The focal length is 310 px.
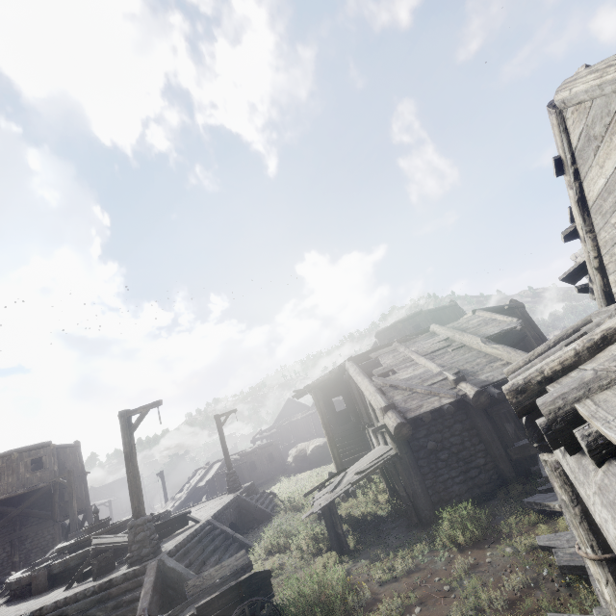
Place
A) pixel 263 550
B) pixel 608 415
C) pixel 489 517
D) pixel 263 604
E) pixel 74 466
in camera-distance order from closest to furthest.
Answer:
pixel 608 415 → pixel 263 604 → pixel 489 517 → pixel 263 550 → pixel 74 466

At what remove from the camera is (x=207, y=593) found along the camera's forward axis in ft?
23.7

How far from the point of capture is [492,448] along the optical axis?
9195mm

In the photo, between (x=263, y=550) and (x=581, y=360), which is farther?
(x=263, y=550)

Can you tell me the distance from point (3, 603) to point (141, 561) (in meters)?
7.82

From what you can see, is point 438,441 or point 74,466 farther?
point 74,466

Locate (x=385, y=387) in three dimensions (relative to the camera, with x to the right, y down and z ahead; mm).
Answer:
(2932, 3005, 11656)

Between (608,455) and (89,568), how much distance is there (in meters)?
15.5

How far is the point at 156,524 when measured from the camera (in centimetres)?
1217

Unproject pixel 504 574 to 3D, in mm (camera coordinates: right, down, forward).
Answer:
(3497, 4729, 5473)

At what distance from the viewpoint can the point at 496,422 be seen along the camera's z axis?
31.7 ft

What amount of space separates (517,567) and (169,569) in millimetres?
8827

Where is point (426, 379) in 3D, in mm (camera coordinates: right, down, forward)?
(4236, 2555, 10977)

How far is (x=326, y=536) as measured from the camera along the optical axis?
9.68m

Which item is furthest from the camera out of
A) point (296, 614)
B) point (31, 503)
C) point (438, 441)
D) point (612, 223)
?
point (31, 503)

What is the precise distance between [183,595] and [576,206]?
13.2 m

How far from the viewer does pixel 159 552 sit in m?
9.91

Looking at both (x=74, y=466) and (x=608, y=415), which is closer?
(x=608, y=415)

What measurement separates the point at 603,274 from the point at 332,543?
9442 millimetres

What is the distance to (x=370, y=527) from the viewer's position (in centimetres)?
980

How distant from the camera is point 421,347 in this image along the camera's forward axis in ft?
45.3

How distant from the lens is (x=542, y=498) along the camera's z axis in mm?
6723

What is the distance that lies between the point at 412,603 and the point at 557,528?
3132mm
